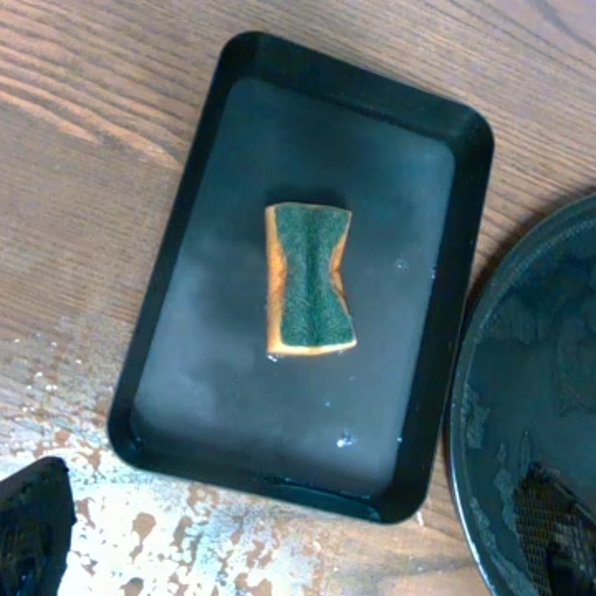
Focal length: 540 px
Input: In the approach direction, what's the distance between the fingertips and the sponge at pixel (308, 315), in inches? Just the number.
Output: 8.4
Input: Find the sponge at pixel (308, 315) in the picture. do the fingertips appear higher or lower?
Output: lower
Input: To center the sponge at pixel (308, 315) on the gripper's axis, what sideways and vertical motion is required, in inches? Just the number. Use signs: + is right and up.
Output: (0.3, -3.1)
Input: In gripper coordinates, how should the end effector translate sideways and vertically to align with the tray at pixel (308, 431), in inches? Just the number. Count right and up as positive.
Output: (0.3, -6.1)
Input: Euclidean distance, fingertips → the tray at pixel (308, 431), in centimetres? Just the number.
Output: 25.3
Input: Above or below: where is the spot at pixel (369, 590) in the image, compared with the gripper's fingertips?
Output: below
